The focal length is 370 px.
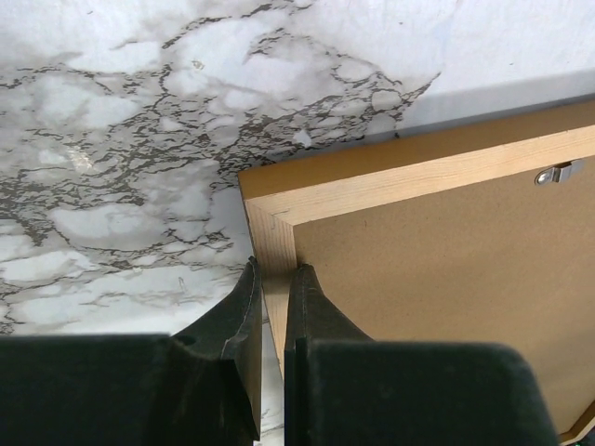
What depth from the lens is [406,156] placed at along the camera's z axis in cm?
13.7

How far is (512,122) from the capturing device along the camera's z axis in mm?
153

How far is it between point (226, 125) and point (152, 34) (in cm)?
3.6

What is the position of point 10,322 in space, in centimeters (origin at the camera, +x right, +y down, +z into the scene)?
(-12.7, 4.2, 15.8)

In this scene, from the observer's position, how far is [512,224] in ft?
0.625

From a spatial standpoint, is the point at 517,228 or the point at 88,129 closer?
the point at 88,129

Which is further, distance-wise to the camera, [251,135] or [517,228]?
[517,228]

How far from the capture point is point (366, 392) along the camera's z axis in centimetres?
3.1

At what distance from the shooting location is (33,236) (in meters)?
0.138

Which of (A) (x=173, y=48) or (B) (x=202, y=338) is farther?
(A) (x=173, y=48)

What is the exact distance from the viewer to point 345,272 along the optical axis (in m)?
0.175

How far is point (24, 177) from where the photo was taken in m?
0.125

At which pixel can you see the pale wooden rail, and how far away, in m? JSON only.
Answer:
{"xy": [390, 191], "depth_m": 0.135}

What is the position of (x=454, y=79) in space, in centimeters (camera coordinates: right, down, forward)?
(6.1, -5.9, 14.4)

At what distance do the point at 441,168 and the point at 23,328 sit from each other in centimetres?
19.1

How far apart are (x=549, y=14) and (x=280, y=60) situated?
0.106m

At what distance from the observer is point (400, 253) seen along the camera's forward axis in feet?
0.585

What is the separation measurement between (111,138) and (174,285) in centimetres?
7.3
